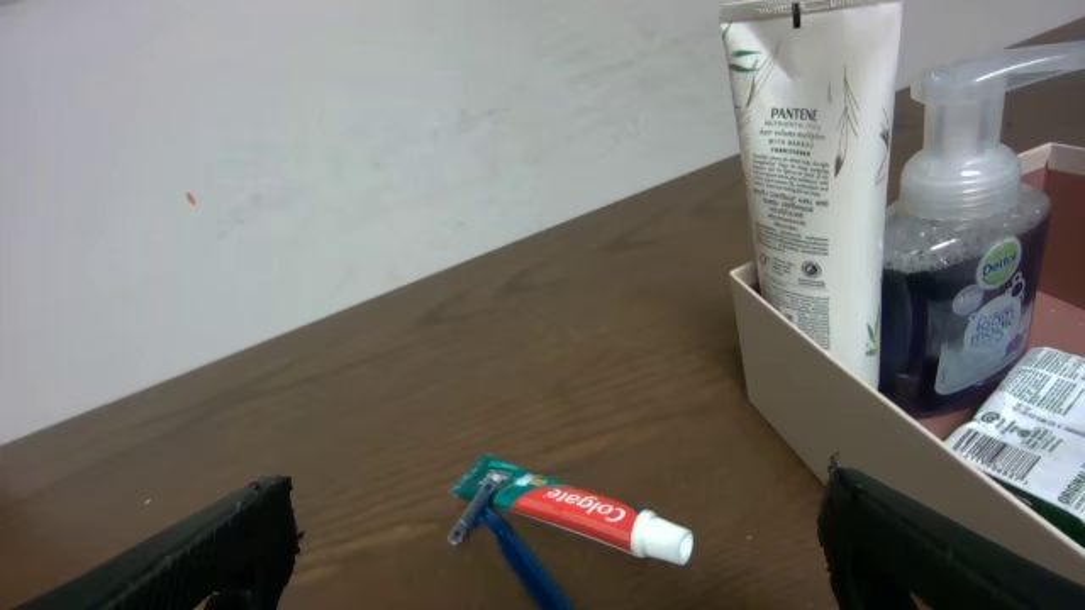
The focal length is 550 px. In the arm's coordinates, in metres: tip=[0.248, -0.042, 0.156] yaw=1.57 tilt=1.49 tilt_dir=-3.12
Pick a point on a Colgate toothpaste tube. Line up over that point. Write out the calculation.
Colgate toothpaste tube: at (533, 497)
Where the gripper would land: below the image
Gap right in the image ~ -0.049 m
Gap up in the image ~ 0.135 m
Image right, in the arm's axes = (cos(yaw), sin(yaw)) = (cos(1.57), sin(1.57)) = (0.001, 1.000)
Image up, in the arm's axes = (-sin(yaw), cos(yaw)) = (-1.000, 0.001)
Move = gap right * image right + gap up * image up = -0.049 * (0.001, 1.000) + 0.135 * (-1.000, 0.001) = (-0.135, -0.049) m
New position = tip + move = (0.248, -0.042) + (-0.135, -0.049) = (0.113, -0.091) m
Distance to move = sqrt((-0.135)**2 + (-0.049)**2) = 0.144 m
Lined up before moving (within 0.02 m)? 0.144 >= 0.02, so no
